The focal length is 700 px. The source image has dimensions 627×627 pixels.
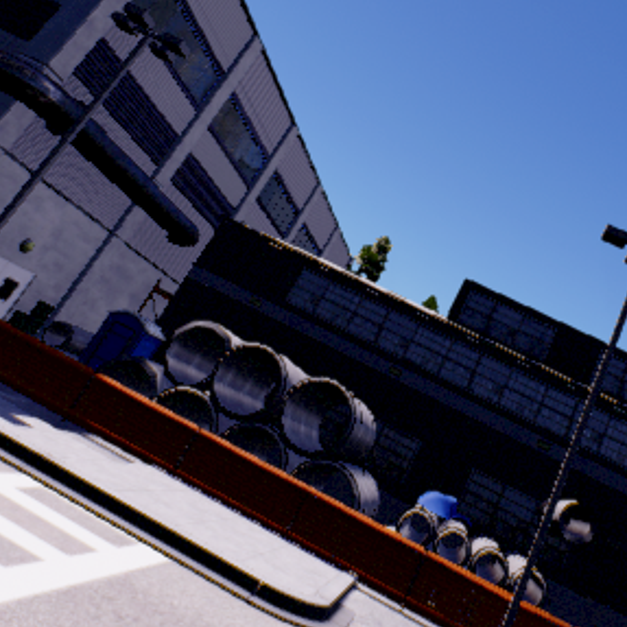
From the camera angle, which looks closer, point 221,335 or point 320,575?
point 320,575

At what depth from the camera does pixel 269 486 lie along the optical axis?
17863 mm

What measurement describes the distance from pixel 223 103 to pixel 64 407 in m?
16.1

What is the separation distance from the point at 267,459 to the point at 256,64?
54.3 ft

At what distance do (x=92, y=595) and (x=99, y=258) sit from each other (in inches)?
798

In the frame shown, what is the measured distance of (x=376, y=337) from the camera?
89.7 feet

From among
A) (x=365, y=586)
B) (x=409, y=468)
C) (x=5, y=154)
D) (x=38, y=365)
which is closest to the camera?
(x=365, y=586)

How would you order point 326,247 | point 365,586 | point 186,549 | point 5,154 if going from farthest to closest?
point 326,247 > point 5,154 > point 365,586 > point 186,549

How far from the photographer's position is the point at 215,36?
2720 centimetres

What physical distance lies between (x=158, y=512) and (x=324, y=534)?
192 inches

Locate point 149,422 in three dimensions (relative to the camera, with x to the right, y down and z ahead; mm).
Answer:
(-3642, 2347, 18739)

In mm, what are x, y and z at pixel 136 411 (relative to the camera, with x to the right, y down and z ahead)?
(-3979, 2099, 18873)

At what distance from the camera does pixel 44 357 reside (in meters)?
19.6

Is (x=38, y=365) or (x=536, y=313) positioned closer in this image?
(x=38, y=365)

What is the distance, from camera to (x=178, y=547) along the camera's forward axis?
42.4 ft

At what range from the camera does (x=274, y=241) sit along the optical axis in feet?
94.1

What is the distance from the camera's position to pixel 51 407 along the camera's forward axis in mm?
19261

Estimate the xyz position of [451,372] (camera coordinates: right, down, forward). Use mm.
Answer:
(5248, 2080, 26528)

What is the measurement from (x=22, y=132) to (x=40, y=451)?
11731 millimetres

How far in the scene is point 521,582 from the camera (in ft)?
52.2

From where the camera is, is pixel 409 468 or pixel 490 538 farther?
pixel 409 468

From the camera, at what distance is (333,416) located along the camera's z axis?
2703 cm

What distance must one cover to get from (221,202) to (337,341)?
11121 mm
